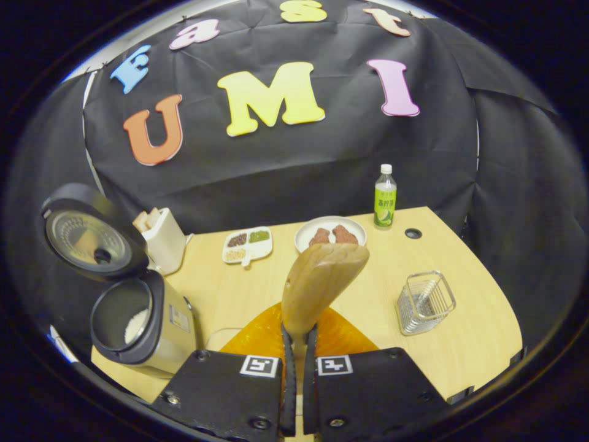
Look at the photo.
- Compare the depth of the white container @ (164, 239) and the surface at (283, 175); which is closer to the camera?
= white container @ (164, 239)
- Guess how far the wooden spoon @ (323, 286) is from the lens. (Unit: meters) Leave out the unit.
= 0.085
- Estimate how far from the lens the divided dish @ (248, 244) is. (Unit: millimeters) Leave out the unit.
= 592
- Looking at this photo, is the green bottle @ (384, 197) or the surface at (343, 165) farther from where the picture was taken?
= surface at (343, 165)
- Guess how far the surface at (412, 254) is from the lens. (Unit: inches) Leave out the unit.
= 17.6
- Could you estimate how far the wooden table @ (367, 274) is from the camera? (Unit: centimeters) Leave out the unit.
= 43.0
